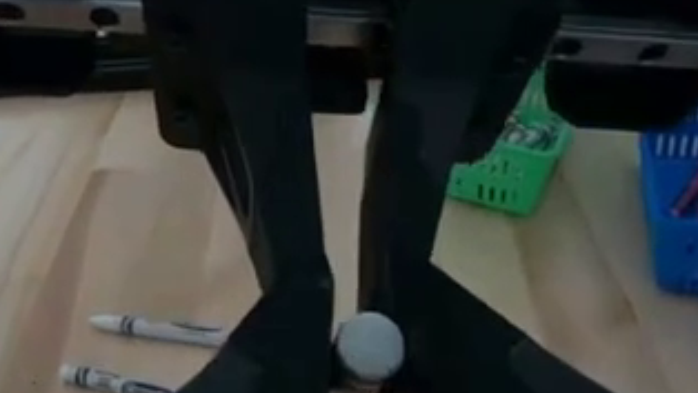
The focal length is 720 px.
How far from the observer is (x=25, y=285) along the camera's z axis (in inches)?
16.10

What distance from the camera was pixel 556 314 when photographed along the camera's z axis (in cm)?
38.6

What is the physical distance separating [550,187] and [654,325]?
0.122 metres

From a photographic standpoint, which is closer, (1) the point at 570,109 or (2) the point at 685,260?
(1) the point at 570,109

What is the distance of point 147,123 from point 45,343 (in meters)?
0.223

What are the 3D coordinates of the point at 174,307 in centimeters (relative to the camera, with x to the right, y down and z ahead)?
(-9.6, 6.1, 39.3)

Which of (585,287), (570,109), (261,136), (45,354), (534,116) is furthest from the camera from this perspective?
(534,116)

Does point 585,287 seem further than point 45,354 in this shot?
Yes

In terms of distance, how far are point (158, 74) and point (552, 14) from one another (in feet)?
0.258

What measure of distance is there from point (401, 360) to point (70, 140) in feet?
1.656

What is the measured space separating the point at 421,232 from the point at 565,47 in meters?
0.066

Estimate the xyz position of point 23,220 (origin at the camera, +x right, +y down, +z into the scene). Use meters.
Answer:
(-0.213, 0.016, 0.457)

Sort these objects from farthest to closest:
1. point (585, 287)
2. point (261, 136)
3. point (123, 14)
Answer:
point (585, 287), point (123, 14), point (261, 136)

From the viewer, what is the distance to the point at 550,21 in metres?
0.137

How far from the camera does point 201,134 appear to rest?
0.523 feet

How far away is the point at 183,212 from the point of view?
46.1 centimetres

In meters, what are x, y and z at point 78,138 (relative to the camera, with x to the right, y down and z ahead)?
(-0.207, -0.044, 0.535)

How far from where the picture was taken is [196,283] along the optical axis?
0.409 m

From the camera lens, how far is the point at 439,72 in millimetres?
133

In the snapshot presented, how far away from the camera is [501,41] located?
0.135 meters

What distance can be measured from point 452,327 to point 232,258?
0.355 meters

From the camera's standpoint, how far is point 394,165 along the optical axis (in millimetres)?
126

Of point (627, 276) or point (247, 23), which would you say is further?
point (627, 276)
